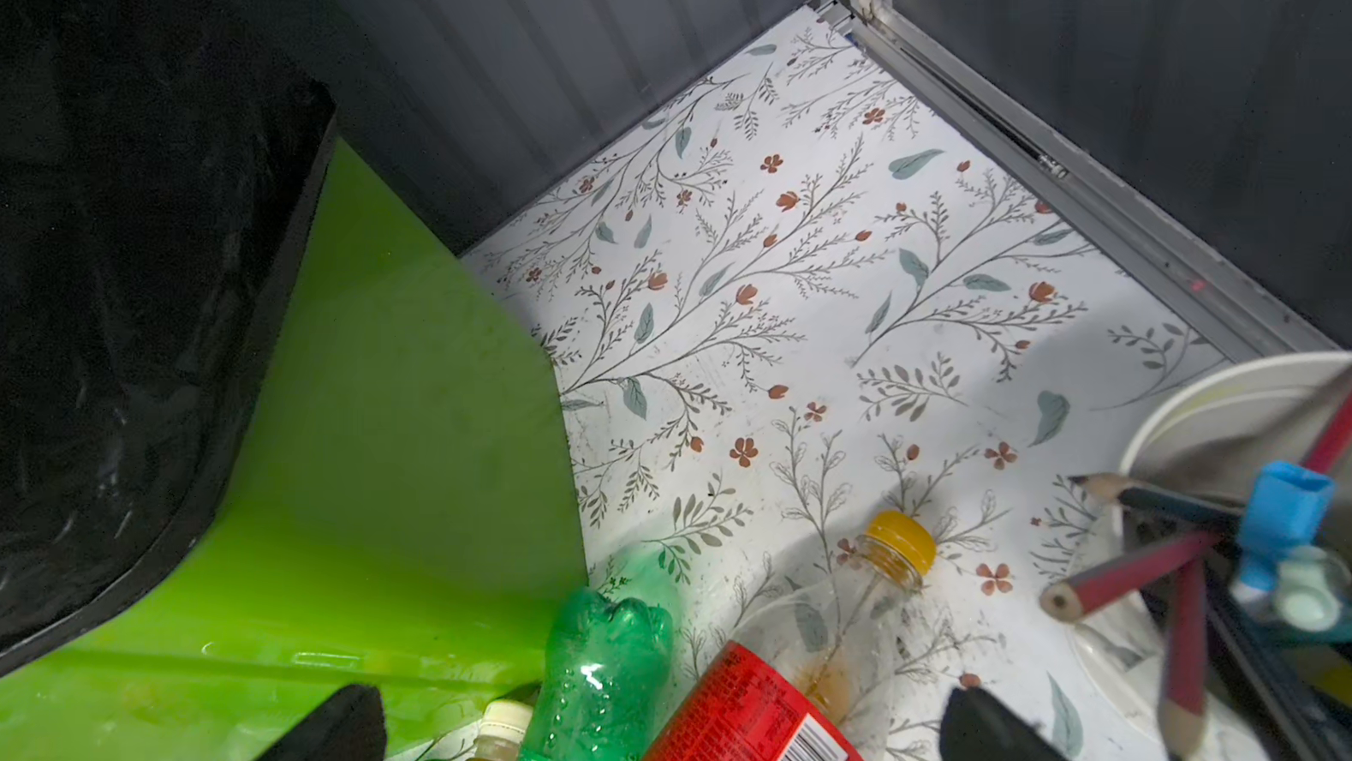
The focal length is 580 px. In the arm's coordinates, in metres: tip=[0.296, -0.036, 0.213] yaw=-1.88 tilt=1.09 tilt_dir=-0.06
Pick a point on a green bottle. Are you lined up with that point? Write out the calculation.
Green bottle: at (610, 649)
Going straight down, the gripper lands at: (829, 751)
Error right in the picture ~ -0.095 m
Error up in the picture ~ 0.040 m
Picture right, in the arm's axes = (cos(yaw), sin(yaw)) = (cos(-1.88), sin(-1.88)) = (-0.304, -0.953)
Picture up, in the arm's axes = (-sin(yaw), cos(yaw)) = (0.953, -0.304)
Move = error right * picture right + error up * picture up = -0.095 * (-0.304, -0.953) + 0.040 * (0.953, -0.304) = (0.067, 0.078) m
Target = tip + move = (0.296, -0.036) + (0.067, 0.078) = (0.363, 0.042) m
Distance to move = sqrt(0.067**2 + 0.078**2) = 0.103 m
Lined up (within 0.02 m)? 0.103 >= 0.02, so no
